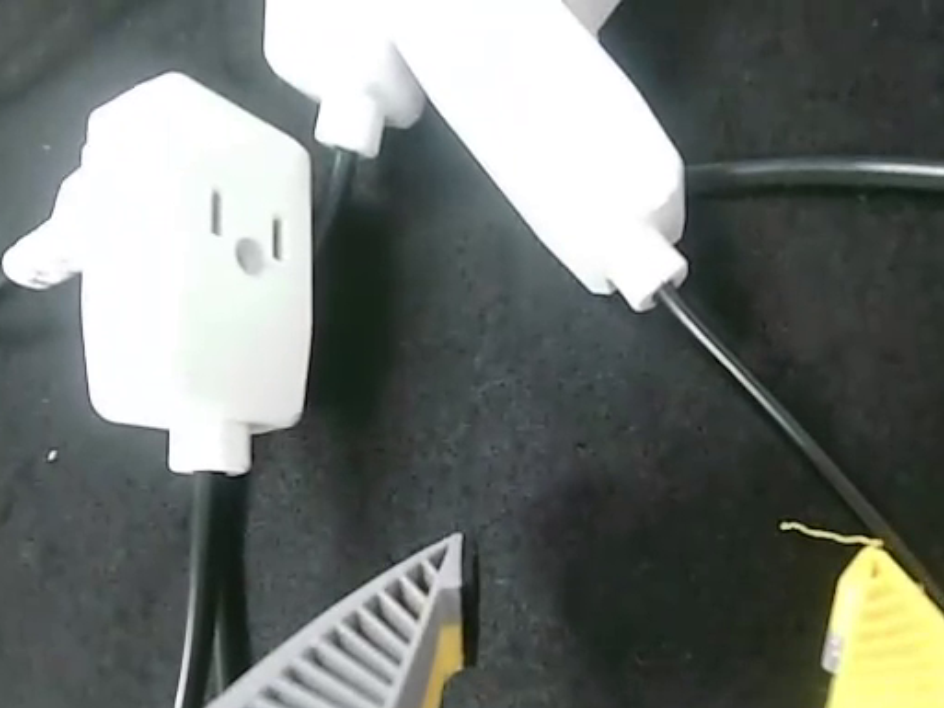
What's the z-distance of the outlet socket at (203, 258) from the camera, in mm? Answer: Maybe 120 mm.
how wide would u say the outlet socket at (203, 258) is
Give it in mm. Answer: My estimate is 51 mm.
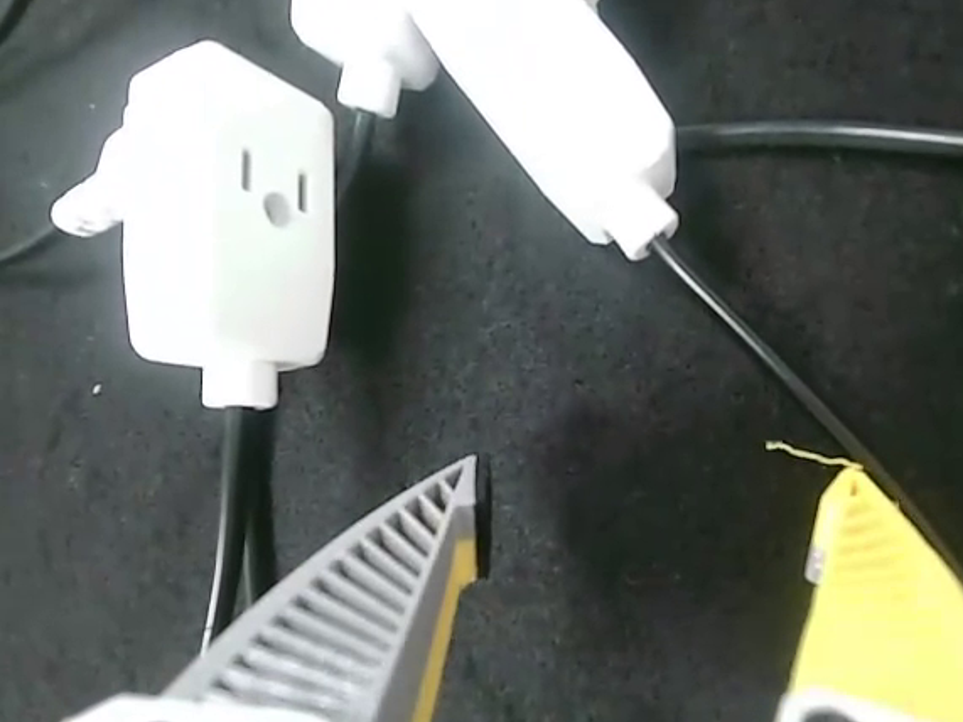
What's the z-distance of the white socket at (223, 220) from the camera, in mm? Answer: Maybe 119 mm.
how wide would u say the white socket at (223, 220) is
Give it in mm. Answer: My estimate is 49 mm.
